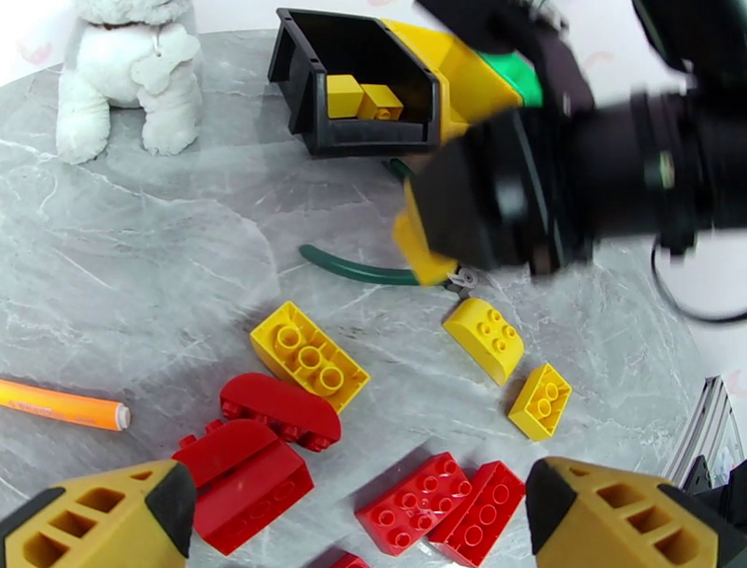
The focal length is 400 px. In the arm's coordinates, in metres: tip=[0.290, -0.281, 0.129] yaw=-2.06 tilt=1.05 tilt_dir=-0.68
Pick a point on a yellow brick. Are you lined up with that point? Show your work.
Yellow brick: pixel (475, 324)
Going straight down, the gripper lands at: (298, 493)
Error right in the picture ≈ 0.115 m
Error up in the picture ≈ 0.112 m
Picture right, in the arm's axes = (cos(yaw), sin(yaw)) = (cos(-2.06), sin(-2.06)) = (-0.470, -0.883)
Picture up, in the arm's axes = (-sin(yaw), cos(yaw)) = (0.883, -0.470)
Move = error right × picture right + error up × picture up = 0.115 × (-0.470, -0.883) + 0.112 × (0.883, -0.470) = (0.045, -0.154) m
Goal = tip + move = (0.290, -0.281) + (0.045, -0.154) = (0.335, -0.435) m
Length of the move = √(0.045² + (-0.154)²) = 0.160 m
Lined up (within 0.02 m)? 0.160 ≥ 0.02, so no
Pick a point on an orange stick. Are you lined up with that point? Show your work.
Orange stick: pixel (97, 413)
Going straight down, the gripper lands at: (298, 493)
Error right in the picture ≈ -0.113 m
Error up in the picture ≈ 0.025 m
Picture right, in the arm's axes = (cos(yaw), sin(yaw)) = (cos(-2.06), sin(-2.06)) = (-0.470, -0.883)
Picture up, in the arm's axes = (-sin(yaw), cos(yaw)) = (0.883, -0.470)
Move = error right × picture right + error up × picture up = -0.113 × (-0.470, -0.883) + 0.025 × (0.883, -0.470) = (0.075, 0.088) m
Goal = tip + move = (0.290, -0.281) + (0.075, 0.088) = (0.365, -0.193) m
Length of the move = √(0.075² + 0.088²) = 0.116 m
Lined up (within 0.02 m)? 0.116 ≥ 0.02, so no
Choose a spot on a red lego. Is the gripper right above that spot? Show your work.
Red lego: pixel (408, 511)
Going straight down, the gripper lands at: (298, 493)
Error right in the picture ≈ 0.059 m
Error up in the picture ≈ -0.009 m
Picture right, in the arm's axes = (cos(yaw), sin(yaw)) = (cos(-2.06), sin(-2.06)) = (-0.470, -0.883)
Picture up, in the arm's axes = (-sin(yaw), cos(yaw)) = (0.883, -0.470)
Move = error right × picture right + error up × picture up = 0.059 × (-0.470, -0.883) + (-0.009) × (0.883, -0.470) = (-0.036, -0.048) m
Goal = tip + move = (0.290, -0.281) + (-0.036, -0.048) = (0.254, -0.329) m
Length of the move = √((-0.036)² + (-0.048)²) = 0.060 m
Lined up (within 0.02 m)? 0.060 ≥ 0.02, so no
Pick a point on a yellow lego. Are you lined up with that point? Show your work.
Yellow lego: pixel (538, 409)
Going straight down, the gripper lands at: (298, 493)
Error right in the picture ≈ 0.160 m
Error up in the picture ≈ 0.051 m
Picture right, in the arm's axes = (cos(yaw), sin(yaw)) = (cos(-2.06), sin(-2.06)) = (-0.470, -0.883)
Picture up, in the arm's axes = (-sin(yaw), cos(yaw)) = (0.883, -0.470)
Move = error right × picture right + error up × picture up = 0.160 × (-0.470, -0.883) + 0.051 × (0.883, -0.470) = (-0.030, -0.165) m
Goal = tip + move = (0.290, -0.281) + (-0.030, -0.165) = (0.260, -0.446) m
Length of the move = √((-0.030)² + (-0.165)²) = 0.168 m
Lined up (within 0.02 m)? 0.168 ≥ 0.02, so no
